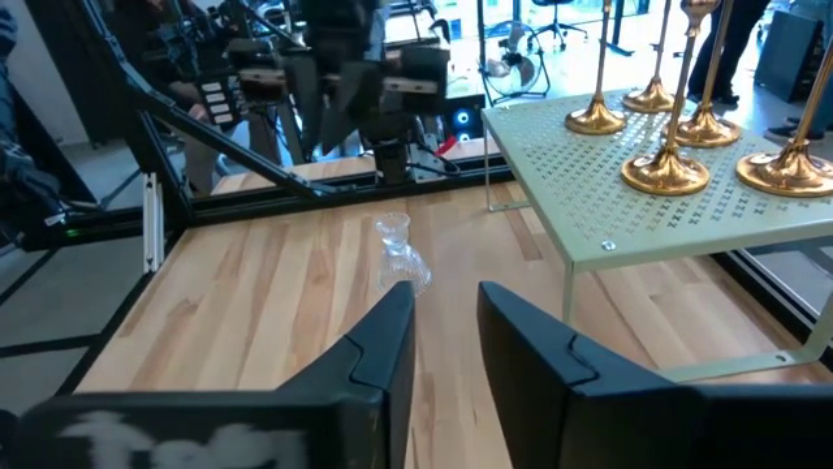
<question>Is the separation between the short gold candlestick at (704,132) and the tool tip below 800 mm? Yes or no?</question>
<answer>Yes.</answer>
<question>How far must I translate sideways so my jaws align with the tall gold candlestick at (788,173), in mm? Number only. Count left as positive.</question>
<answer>-274</answer>
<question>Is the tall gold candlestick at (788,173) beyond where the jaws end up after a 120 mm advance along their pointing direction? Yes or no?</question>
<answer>Yes.</answer>
